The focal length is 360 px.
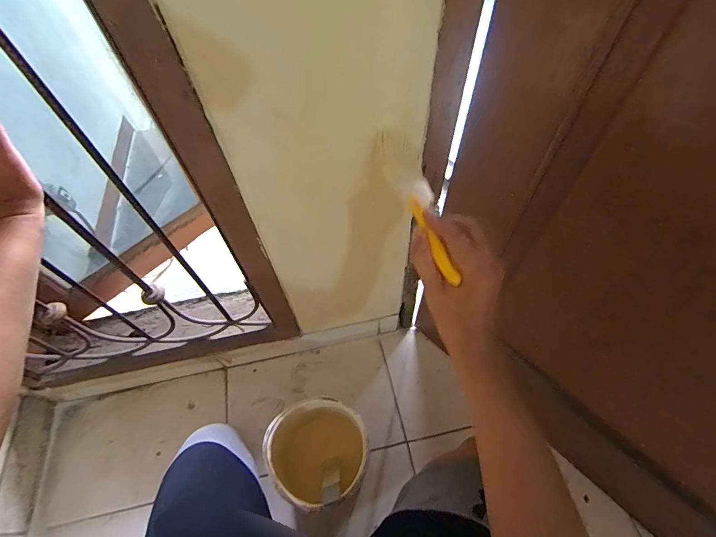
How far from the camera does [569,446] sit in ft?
2.52

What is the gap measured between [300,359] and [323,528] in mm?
355

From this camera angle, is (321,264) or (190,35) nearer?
(190,35)

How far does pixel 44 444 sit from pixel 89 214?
63.6cm

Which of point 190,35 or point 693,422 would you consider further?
point 693,422

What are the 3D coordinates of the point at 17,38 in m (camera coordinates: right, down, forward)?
(-0.919, -0.622, 0.980)

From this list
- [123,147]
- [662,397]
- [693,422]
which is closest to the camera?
[693,422]

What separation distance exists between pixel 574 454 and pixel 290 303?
66.9 centimetres

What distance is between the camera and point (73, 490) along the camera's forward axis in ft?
2.55

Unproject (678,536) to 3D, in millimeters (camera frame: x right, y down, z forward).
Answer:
(529, 444, 600)

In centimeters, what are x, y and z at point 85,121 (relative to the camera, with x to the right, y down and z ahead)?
(-92.3, -49.7, 122.8)

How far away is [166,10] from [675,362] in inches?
34.60

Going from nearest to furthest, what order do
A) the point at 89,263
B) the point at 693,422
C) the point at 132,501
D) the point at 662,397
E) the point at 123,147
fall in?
the point at 693,422 < the point at 662,397 < the point at 132,501 < the point at 89,263 < the point at 123,147

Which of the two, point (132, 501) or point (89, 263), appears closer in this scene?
point (132, 501)

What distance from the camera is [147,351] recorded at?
0.81 metres

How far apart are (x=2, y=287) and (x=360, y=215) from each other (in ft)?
1.31

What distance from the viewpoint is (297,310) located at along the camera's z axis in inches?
28.97

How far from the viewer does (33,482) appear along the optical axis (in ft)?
2.53

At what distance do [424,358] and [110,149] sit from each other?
4.308 feet

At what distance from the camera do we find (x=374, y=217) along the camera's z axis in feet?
1.78

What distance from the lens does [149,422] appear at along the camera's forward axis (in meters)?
0.85

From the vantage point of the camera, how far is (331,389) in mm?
877

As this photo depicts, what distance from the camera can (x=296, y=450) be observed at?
2.597 feet
